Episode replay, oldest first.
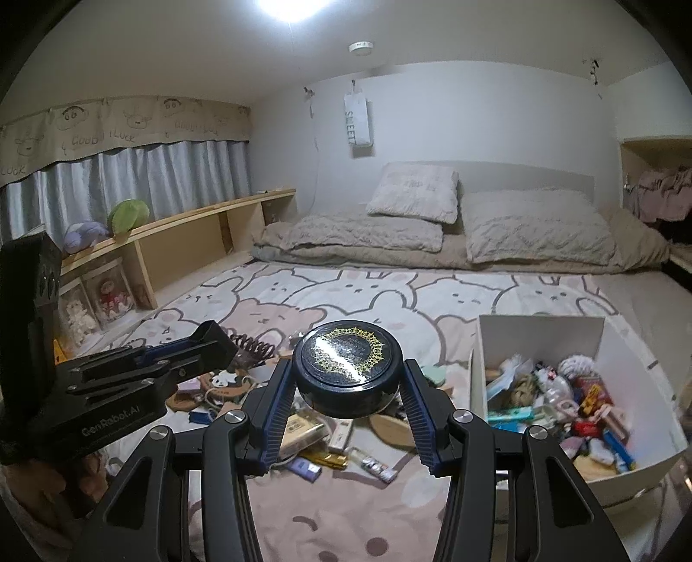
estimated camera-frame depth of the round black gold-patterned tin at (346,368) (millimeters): 104
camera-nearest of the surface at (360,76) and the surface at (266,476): surface at (266,476)
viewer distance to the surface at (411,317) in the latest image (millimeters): 637
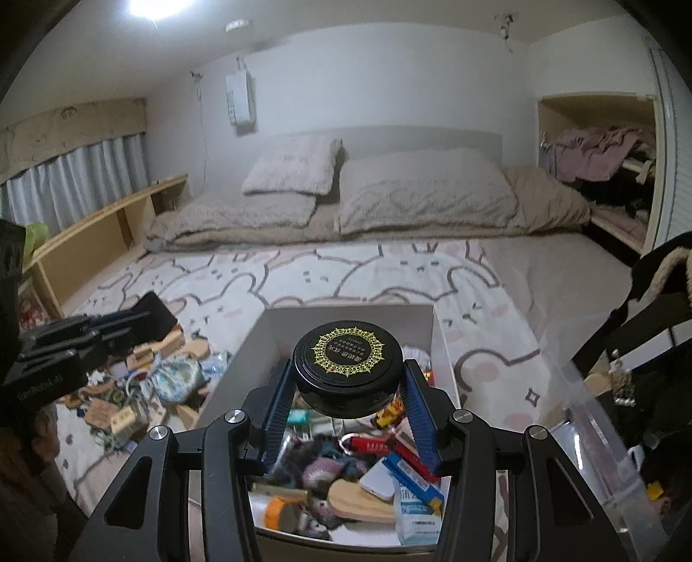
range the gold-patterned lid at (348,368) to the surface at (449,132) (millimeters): 1324
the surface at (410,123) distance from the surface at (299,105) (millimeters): 534
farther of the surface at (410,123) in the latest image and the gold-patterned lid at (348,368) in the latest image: surface at (410,123) in the latest image
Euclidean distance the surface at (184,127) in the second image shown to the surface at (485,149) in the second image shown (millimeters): 1637
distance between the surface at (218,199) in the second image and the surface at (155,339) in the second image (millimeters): 1071
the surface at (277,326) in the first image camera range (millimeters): 682
